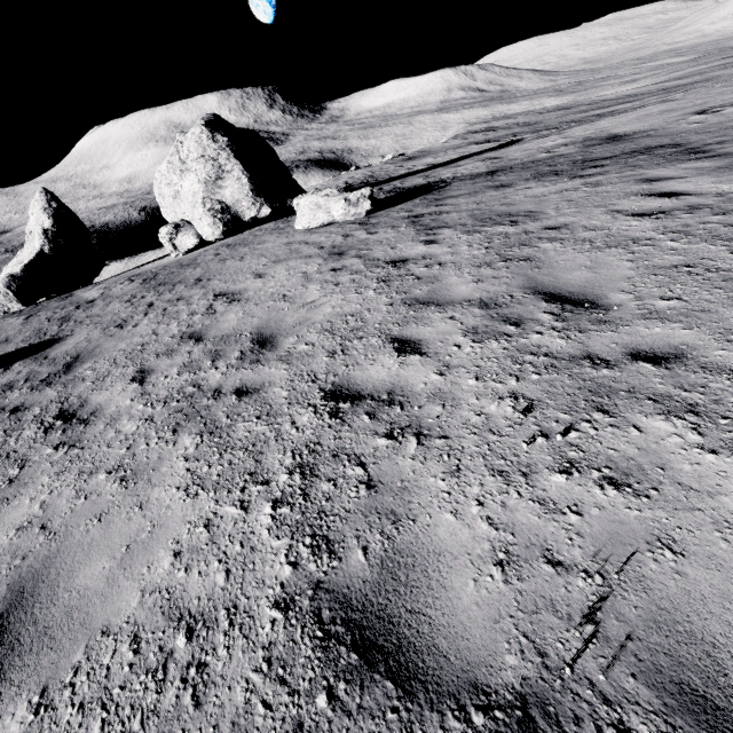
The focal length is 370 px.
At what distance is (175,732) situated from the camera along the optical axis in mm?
1799

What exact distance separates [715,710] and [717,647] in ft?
0.81

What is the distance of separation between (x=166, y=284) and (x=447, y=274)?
8747 millimetres

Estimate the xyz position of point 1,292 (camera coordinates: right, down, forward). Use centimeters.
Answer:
(-2000, -405, 2009)

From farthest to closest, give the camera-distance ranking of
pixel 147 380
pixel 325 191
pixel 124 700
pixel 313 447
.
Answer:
pixel 325 191 > pixel 147 380 > pixel 313 447 > pixel 124 700

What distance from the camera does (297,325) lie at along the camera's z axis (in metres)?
5.69

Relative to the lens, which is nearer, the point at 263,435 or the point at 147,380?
the point at 263,435

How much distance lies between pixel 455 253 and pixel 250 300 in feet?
13.4

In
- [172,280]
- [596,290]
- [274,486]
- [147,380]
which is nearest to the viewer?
[274,486]

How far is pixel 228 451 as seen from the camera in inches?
138

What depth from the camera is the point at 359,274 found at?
7031 mm

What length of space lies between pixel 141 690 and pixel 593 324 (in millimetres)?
4507

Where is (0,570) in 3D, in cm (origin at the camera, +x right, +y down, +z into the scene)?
(-296, 165, 297)

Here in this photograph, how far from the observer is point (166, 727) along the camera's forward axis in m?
1.82

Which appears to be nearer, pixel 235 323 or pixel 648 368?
pixel 648 368

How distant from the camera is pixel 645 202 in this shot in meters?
6.31

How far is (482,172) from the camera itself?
15047 millimetres

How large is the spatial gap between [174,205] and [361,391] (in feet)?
67.6

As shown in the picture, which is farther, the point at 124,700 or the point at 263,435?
the point at 263,435

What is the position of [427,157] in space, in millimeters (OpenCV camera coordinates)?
(6985, -23828, 41781)

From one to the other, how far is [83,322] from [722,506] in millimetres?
11806

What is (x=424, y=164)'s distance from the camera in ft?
117

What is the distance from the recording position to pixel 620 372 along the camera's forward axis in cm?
307
